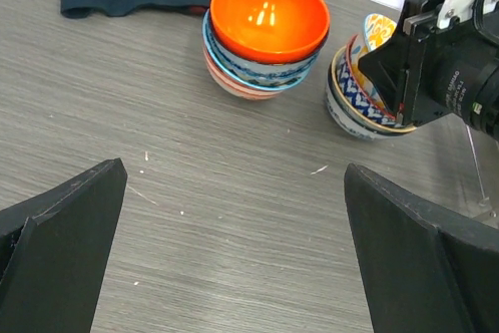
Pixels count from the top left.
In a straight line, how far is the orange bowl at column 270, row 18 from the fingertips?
0.277 m
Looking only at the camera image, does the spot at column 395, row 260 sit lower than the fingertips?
yes
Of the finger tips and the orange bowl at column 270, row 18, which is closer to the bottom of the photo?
the finger tips
